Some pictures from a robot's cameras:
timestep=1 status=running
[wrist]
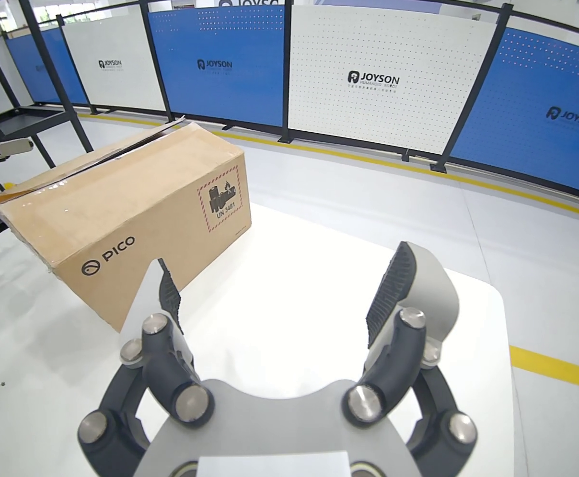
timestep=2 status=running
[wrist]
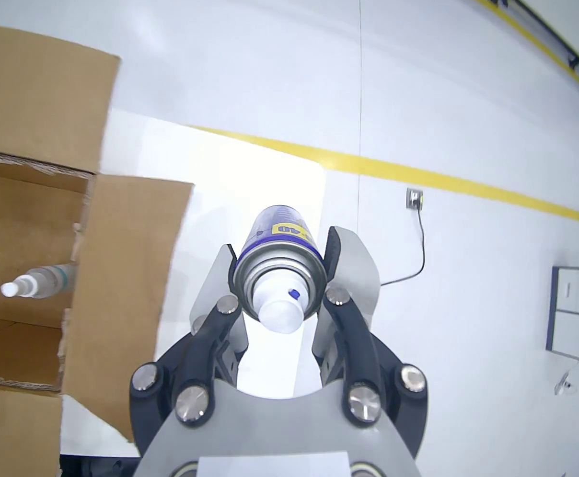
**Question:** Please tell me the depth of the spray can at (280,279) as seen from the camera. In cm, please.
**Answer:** Somewhere near 10 centimeters.

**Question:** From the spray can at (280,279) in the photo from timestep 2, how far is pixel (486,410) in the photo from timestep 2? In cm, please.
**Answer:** Around 221 centimeters, point to point.

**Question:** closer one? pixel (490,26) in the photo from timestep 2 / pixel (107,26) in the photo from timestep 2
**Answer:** Pixel (107,26) in the photo from timestep 2 is the nearer one.

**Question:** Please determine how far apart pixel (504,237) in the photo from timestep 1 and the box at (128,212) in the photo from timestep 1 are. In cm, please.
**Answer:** Roughly 191 centimeters.

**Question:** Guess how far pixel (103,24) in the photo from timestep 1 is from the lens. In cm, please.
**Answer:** Looks like 202 centimeters.

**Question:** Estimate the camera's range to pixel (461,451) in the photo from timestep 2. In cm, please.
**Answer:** Looks like 138 centimeters.

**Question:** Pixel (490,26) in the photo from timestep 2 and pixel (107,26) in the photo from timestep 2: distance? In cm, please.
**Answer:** My estimate is 265 centimeters.

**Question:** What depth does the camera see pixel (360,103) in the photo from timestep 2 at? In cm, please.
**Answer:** It's about 122 centimeters away.

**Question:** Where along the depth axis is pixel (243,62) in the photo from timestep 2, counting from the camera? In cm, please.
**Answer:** I'd say 103 centimeters.

